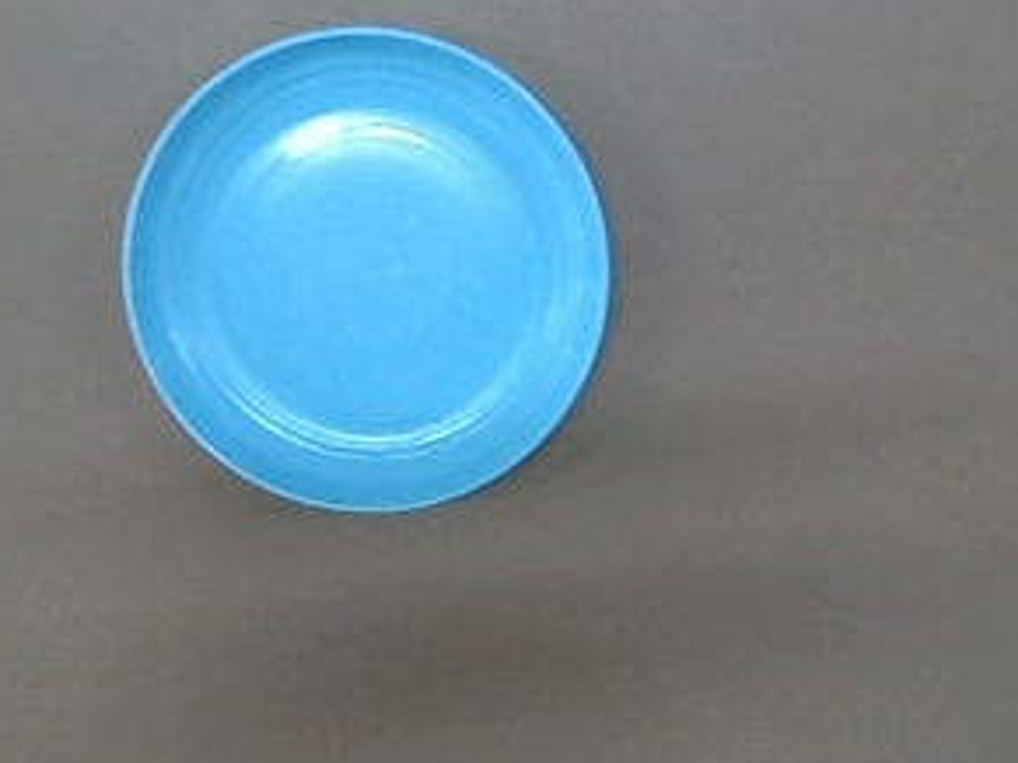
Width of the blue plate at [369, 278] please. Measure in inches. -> 7.7 inches
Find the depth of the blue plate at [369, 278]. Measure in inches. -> 22.4 inches
